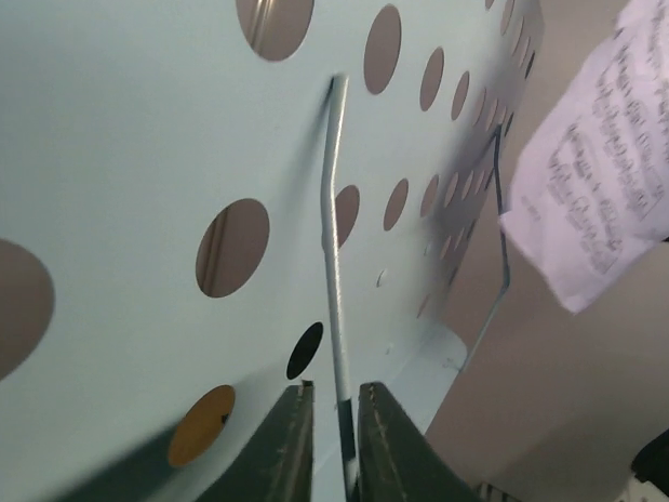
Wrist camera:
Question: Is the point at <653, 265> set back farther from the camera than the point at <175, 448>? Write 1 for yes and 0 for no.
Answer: 1

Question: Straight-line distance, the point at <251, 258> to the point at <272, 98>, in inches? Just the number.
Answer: 1.3

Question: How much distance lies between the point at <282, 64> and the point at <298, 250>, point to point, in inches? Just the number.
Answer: 1.8

